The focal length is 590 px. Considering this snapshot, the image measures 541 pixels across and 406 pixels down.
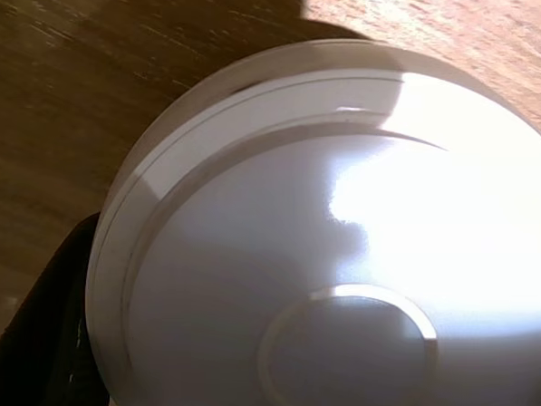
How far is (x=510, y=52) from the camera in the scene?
124 millimetres

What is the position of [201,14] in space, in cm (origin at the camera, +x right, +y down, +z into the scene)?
(-1.4, -3.8, 12.0)

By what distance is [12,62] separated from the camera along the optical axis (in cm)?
12.1

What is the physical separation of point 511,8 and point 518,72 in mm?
13

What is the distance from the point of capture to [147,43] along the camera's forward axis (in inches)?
4.79

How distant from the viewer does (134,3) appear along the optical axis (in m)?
0.118

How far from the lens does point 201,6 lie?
11.9 centimetres

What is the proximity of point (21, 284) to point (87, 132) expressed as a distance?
0.045m

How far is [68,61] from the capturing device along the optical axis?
0.122 meters

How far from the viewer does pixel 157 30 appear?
121 mm

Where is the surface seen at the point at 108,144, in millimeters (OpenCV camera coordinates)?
(-36, -13, 130)

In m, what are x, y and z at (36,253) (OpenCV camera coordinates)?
(-0.057, 0.012, 0.140)

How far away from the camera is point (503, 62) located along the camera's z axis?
0.125 meters

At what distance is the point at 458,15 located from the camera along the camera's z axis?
0.121m

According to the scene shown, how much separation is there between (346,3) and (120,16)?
0.151 ft
